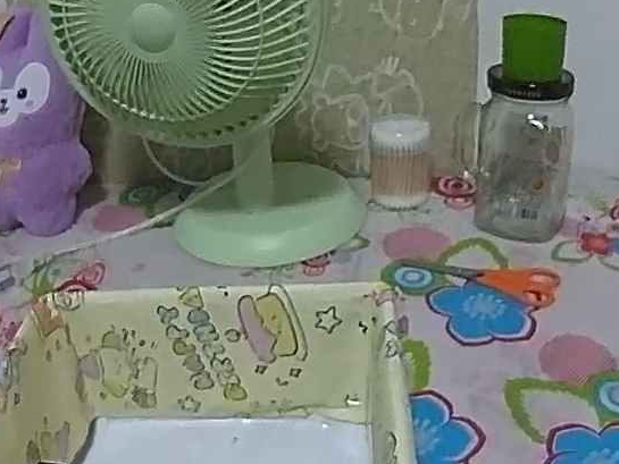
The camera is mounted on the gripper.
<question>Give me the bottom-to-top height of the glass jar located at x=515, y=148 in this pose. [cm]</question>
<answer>approx. 12.6 cm</answer>
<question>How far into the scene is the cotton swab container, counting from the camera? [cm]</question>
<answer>approx. 62.1 cm</answer>
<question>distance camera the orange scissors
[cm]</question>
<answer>approx. 53.6 cm</answer>
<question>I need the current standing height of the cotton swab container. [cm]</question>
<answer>approx. 7.3 cm</answer>
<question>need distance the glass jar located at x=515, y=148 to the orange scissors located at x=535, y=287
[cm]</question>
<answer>approx. 11.5 cm</answer>
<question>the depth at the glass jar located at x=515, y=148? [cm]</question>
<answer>approx. 55.6 cm</answer>
